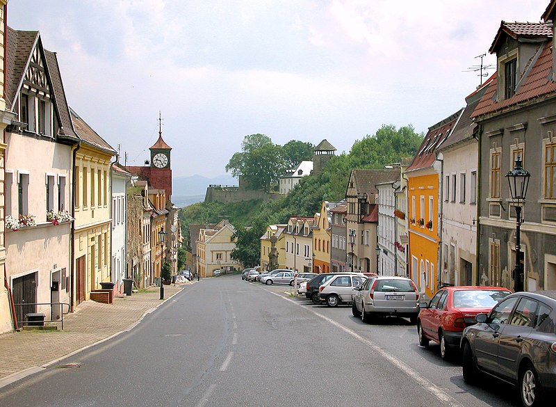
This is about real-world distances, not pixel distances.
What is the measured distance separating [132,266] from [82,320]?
2315 centimetres

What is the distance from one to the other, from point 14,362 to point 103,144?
68.6ft

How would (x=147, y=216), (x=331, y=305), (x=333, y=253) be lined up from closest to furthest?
1. (x=331, y=305)
2. (x=147, y=216)
3. (x=333, y=253)

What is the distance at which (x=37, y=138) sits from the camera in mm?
20875

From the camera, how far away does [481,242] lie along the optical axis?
22656 mm

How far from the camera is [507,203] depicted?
19.7 m

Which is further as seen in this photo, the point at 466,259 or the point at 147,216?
the point at 147,216

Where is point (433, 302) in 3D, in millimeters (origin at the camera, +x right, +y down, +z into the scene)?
(3413, 2184, 14875)

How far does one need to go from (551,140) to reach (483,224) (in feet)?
21.0

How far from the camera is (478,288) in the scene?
556 inches

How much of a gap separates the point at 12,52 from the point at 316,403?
15.4 metres

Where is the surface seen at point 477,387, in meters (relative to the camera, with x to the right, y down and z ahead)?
(3.07, 2.82, 10.39)

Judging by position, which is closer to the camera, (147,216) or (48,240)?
(48,240)

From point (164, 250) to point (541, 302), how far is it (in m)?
60.9

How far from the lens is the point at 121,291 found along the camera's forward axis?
130 ft

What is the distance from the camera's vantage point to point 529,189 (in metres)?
17.6

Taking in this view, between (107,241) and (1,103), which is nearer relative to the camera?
(1,103)

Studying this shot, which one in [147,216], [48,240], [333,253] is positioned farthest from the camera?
[333,253]

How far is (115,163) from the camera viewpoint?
41.0 meters

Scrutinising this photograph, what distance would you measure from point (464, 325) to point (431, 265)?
20.6 meters

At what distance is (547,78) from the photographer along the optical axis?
1688 cm

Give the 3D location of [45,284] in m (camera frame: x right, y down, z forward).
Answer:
(-7.48, 2.59, 21.78)

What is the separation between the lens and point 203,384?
418 inches
